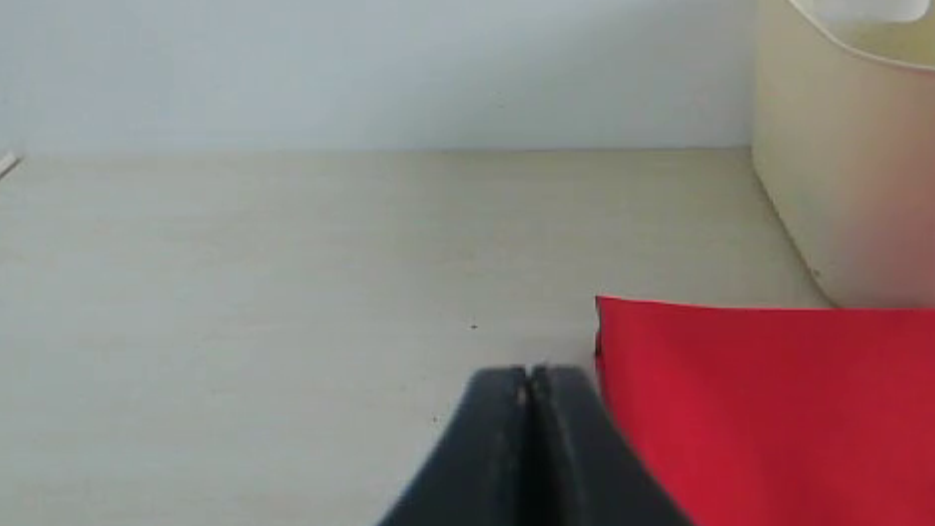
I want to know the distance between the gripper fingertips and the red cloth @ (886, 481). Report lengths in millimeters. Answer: 316 millimeters, roughly.
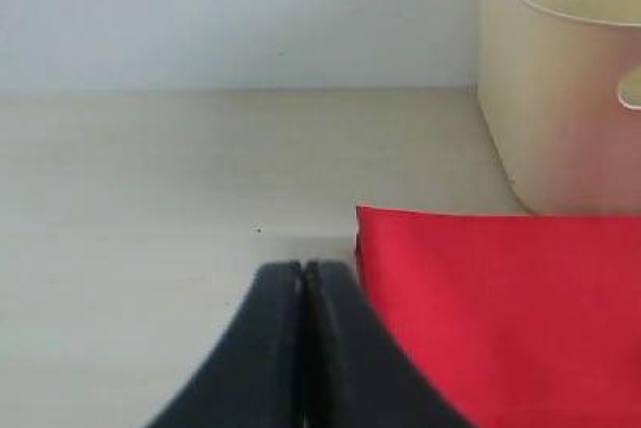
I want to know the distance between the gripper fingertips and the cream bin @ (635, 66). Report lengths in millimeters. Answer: 385 millimeters, roughly.
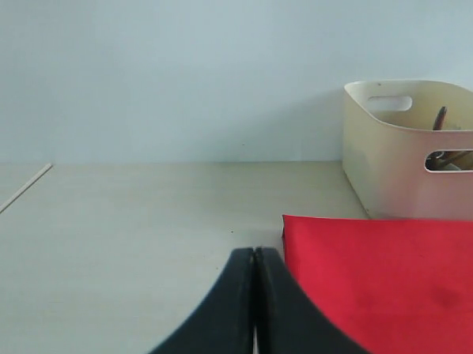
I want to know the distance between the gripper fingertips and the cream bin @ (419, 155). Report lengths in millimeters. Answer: 363 millimeters, roughly.
